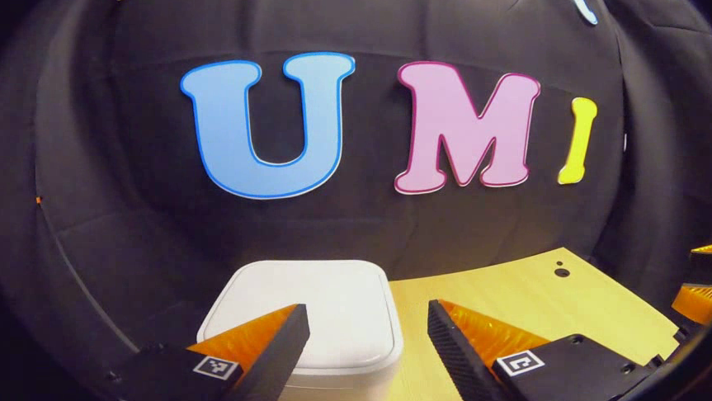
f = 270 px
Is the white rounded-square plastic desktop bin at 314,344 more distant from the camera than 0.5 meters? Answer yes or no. No
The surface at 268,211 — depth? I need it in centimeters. 54.1 centimeters
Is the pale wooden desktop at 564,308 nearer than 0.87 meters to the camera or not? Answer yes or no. Yes
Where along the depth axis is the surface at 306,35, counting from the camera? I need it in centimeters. 38.8 centimeters
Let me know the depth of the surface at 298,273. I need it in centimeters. 33.5 centimeters
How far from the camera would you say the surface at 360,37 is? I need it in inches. 15.8 inches
